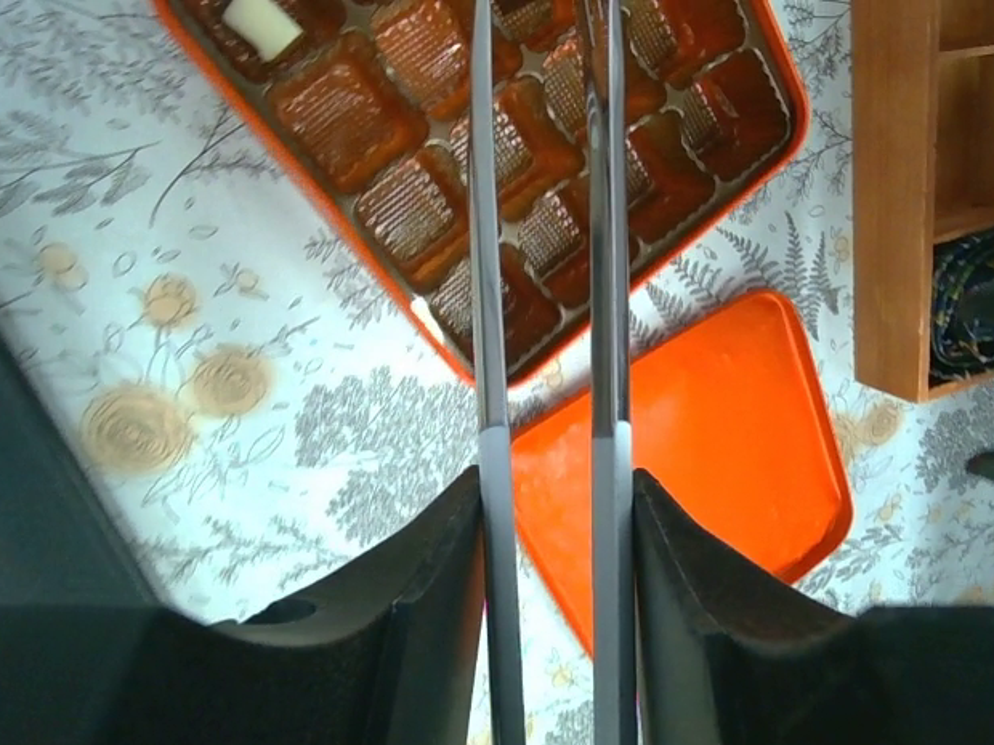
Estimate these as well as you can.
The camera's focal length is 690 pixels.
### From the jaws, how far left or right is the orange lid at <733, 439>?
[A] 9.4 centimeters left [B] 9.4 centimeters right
[B] 9.4 centimeters right

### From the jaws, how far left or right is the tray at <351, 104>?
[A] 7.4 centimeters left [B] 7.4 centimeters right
[A] 7.4 centimeters left

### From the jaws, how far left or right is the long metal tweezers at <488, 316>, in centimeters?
1.3 centimeters left

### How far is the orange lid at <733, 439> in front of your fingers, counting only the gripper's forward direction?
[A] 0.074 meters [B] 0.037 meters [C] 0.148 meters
[C] 0.148 meters

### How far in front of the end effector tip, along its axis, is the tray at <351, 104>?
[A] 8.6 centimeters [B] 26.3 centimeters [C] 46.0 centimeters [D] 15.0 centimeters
[D] 15.0 centimeters

